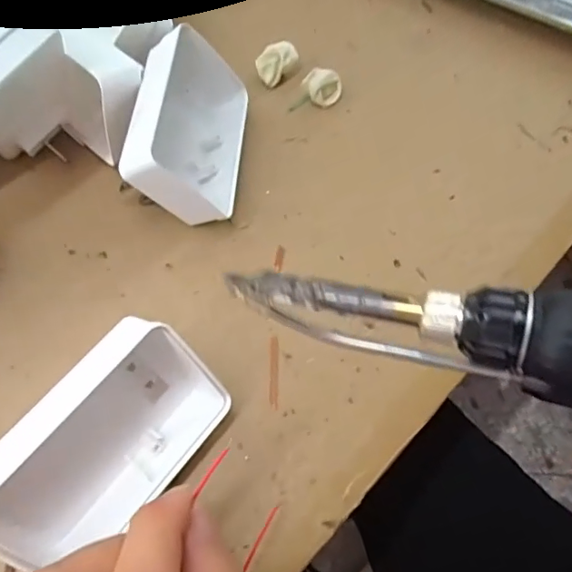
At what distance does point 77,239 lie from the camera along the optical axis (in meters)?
0.263

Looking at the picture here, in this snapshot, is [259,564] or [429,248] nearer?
[259,564]

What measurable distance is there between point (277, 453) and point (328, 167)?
0.515 feet

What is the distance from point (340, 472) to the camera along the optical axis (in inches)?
8.65

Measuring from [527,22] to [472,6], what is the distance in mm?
38

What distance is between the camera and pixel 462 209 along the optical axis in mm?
282

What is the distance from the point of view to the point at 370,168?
0.288 meters

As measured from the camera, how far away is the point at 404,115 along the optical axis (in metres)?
0.308

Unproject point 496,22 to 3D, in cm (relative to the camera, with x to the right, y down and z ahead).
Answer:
(14.1, -17.7, 34.4)

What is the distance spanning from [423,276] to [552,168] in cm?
10.9

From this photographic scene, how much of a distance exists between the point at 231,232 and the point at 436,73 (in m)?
0.175

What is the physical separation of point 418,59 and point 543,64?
0.264 feet

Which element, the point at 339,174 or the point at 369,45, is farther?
the point at 369,45

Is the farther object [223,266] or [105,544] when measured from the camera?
[223,266]

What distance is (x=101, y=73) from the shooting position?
9.39 inches

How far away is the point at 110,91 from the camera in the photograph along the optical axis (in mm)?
244

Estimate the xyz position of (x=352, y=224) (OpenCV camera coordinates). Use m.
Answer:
(0.036, -0.033, 0.273)

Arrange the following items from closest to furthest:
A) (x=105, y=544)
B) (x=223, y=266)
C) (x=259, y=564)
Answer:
(x=105, y=544) → (x=259, y=564) → (x=223, y=266)

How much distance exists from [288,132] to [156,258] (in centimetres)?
10.8

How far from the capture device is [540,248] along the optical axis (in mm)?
274

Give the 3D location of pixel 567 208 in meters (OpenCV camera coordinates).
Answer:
(0.157, -0.043, 0.285)

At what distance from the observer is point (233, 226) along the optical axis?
0.269 m

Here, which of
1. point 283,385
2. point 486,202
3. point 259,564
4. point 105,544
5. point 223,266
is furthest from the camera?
point 486,202
